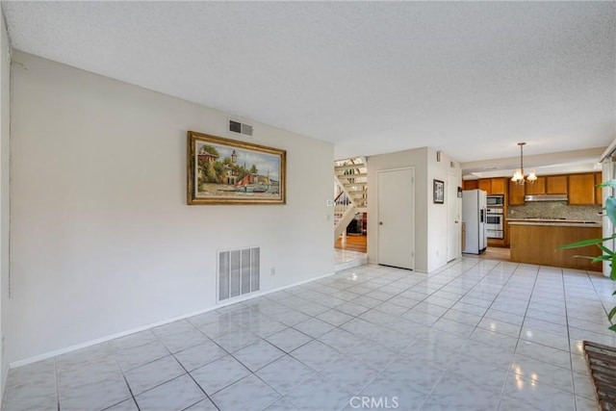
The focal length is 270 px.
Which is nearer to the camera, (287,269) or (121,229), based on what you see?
(121,229)

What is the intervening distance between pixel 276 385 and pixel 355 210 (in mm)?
5252

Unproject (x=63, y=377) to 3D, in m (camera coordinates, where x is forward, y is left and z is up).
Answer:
(1.93, 1.76, -1.24)

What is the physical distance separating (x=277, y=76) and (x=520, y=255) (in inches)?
264

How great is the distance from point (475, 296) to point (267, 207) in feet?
10.4

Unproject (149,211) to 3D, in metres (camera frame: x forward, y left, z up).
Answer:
(2.71, 1.60, -0.06)

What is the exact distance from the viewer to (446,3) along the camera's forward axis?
153cm

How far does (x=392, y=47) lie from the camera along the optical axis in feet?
6.41

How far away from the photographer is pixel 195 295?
10.1 ft

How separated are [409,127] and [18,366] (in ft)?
15.5

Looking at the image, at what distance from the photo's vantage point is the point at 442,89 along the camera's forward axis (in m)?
2.62

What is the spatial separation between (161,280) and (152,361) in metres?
0.85

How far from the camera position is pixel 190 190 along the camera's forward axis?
295 centimetres

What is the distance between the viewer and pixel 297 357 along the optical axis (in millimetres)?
2197

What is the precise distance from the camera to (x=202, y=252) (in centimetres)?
313

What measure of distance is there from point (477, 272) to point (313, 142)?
3.96m

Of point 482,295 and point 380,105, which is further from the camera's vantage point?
point 482,295

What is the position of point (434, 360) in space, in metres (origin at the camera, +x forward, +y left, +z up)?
(2.15, -1.02, -1.24)

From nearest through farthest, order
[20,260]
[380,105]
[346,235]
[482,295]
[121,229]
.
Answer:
1. [20,260]
2. [121,229]
3. [380,105]
4. [482,295]
5. [346,235]

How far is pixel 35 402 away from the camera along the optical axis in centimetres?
168

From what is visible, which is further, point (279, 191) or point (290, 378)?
point (279, 191)

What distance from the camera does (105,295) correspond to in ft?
8.01

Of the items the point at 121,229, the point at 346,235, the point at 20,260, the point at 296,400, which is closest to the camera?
the point at 296,400
